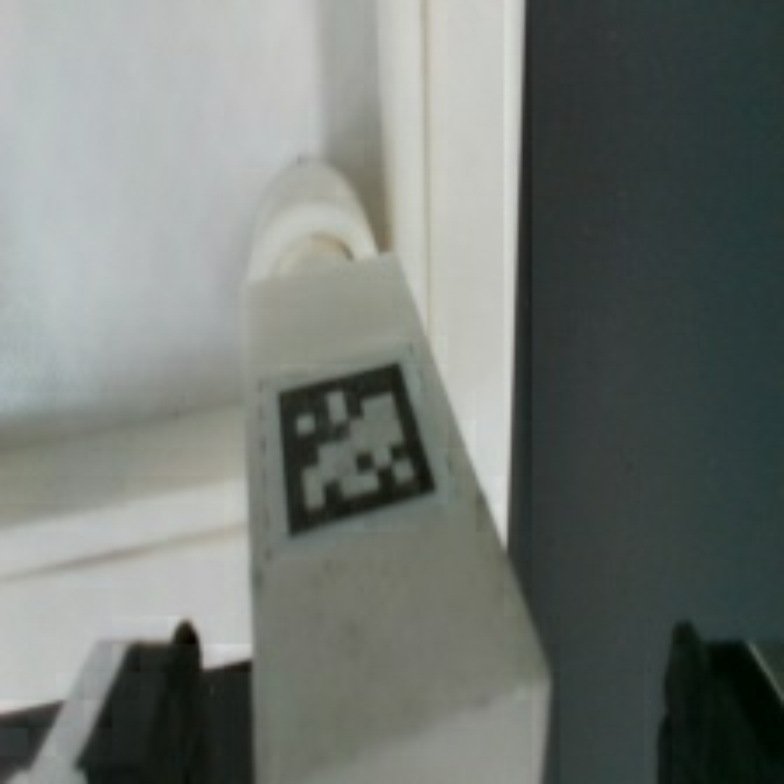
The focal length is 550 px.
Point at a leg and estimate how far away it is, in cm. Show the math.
Position in the image: (379, 491)
Endpoints: (253, 524), (487, 519)
Apparent span = √((487 − 253)² + (524 − 519)²) = 234 px
Physical span ≈ 3.0 cm
Depth = focal length × physical span ÷ apparent span = 550 × 3.0 ÷ 234 = 7.1 cm
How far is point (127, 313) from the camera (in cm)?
14.4
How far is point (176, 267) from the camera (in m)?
0.14
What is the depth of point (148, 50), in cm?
13.2
